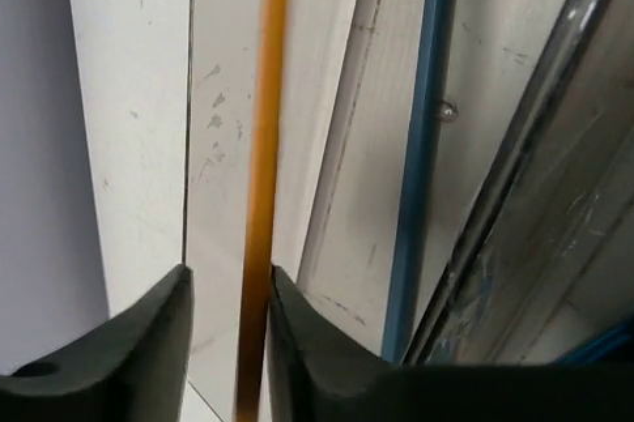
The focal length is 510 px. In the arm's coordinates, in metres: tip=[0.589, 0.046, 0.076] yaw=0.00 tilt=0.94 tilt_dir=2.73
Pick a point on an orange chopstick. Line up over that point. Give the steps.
Orange chopstick: pixel (260, 265)
Spot straight below the gripper: (360, 217)
Gap right in the picture ~ 0.014 m, ignoring height (the point only appears left of the landing spot because of the viewpoint)
Gap up in the picture ~ 0.013 m, ignoring height (the point only appears below the landing spot because of the viewpoint)
Picture right, in the arm's axes = (cos(yaw), sin(yaw)) = (cos(0.00), sin(0.00)) = (1.000, 0.000)
Picture up, in the arm's axes = (-sin(yaw), cos(yaw)) = (0.000, 1.000)
Move = gap right * picture right + gap up * picture up = 0.014 * (1.000, 0.000) + 0.013 * (0.000, 1.000) = (0.014, 0.013) m
Target = tip + move = (0.589, 0.046) + (0.014, 0.013) = (0.603, 0.059) m
Length of the move = sqrt(0.014**2 + 0.013**2) = 0.019 m
Lined up to begin with (within 0.02 m)? 0.019 < 0.02, so yes
